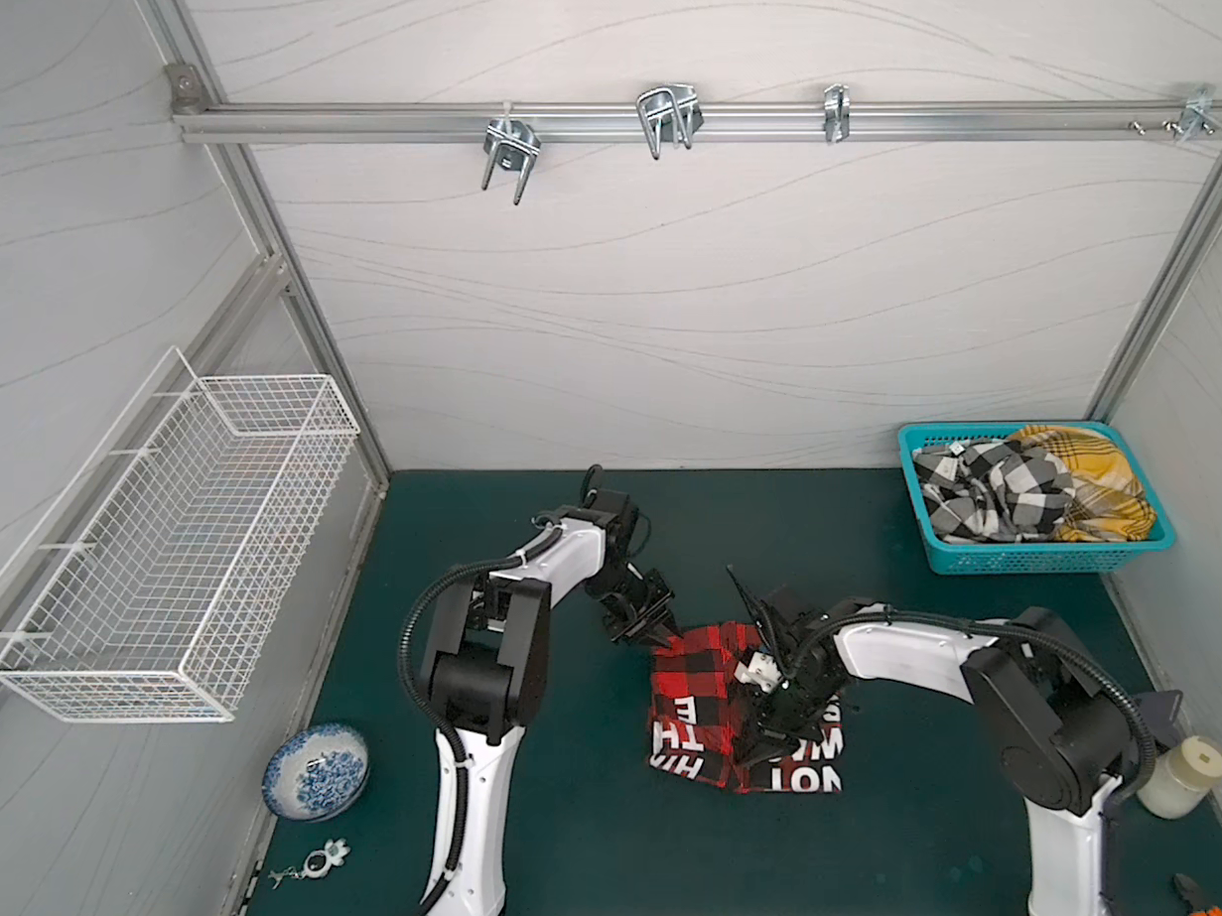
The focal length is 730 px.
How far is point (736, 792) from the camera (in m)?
0.878
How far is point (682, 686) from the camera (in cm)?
93.7
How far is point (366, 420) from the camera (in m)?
1.180
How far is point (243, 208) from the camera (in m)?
0.898
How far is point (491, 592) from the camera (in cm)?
64.9
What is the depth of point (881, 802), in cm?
89.2
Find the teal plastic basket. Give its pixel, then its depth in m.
(944, 557), 1.068 m
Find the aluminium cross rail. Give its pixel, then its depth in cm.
(196, 119), 79.0 cm
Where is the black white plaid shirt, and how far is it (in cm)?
(985, 490), 111.9 cm
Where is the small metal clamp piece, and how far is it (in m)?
(318, 863), 0.821 m
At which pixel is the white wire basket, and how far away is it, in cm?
(158, 581), 70.0 cm
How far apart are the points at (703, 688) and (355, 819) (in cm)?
43.9
